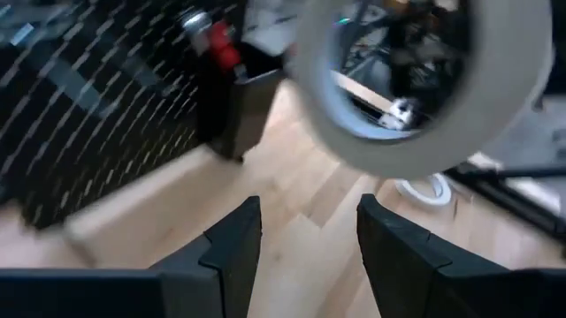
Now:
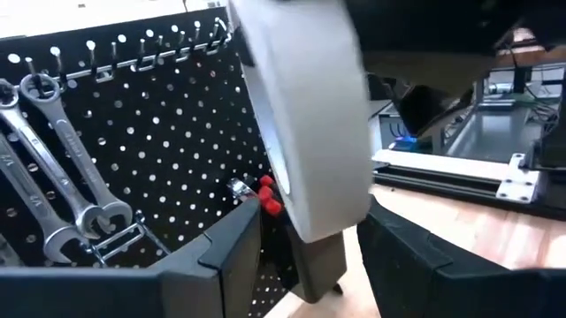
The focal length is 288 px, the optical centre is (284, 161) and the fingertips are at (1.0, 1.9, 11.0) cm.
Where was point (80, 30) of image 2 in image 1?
out of view
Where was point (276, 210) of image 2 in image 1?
[228, 64]
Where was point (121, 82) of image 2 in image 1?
out of view
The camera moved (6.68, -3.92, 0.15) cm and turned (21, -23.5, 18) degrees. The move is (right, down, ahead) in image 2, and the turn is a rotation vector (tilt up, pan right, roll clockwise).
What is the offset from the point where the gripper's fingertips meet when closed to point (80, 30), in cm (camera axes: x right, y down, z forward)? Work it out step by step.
In image 1: out of view, so can't triangulate
Depth ~ 22.3 cm
Right of the camera ~ -16.1 cm
Down from the camera ~ -10.3 cm
From the fingertips = (right, down, depth) - fingertips = (-16.1, -10.3, 22.3) - (1.0, 1.9, 11.0) = (-17.1, -12.2, 11.3) cm
Between the fingers? no
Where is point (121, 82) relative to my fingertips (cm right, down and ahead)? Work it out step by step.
In image 1: out of view, so can't triangulate
Depth ~ 25.0 cm
Right of the camera ~ -14.4 cm
Down from the camera ~ -6.9 cm
From the fingertips = (right, down, depth) - fingertips = (-14.4, -6.9, 25.0) - (1.0, 1.9, 11.0) = (-15.4, -8.8, 14.0) cm
Between the fingers? no
